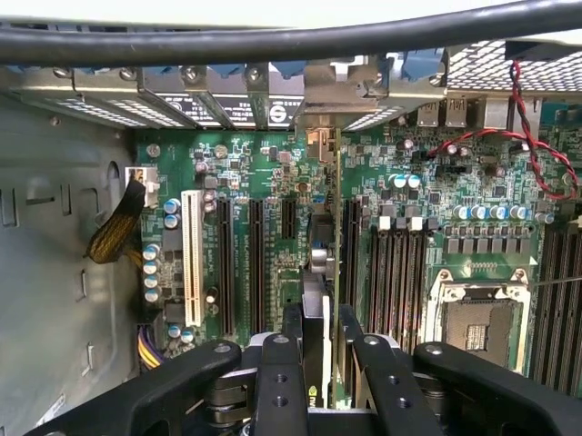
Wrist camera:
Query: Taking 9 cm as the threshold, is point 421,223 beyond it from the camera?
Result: Yep
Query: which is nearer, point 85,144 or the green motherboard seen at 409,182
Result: Point 85,144
